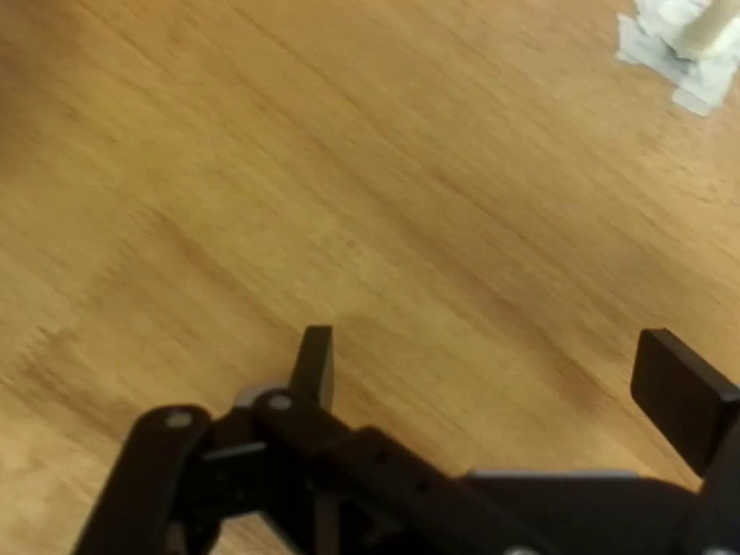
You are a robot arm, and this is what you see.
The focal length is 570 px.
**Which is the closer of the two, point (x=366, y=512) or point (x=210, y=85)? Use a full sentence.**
In the comparison between point (x=366, y=512) and point (x=210, y=85), the closer to the camera is point (x=366, y=512).

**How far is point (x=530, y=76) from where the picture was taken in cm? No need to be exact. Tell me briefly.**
The image puts point (x=530, y=76) at a depth of 18 cm.

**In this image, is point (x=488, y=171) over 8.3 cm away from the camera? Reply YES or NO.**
YES

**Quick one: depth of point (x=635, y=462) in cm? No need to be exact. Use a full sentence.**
From the look of it, point (x=635, y=462) is 17 cm from the camera.

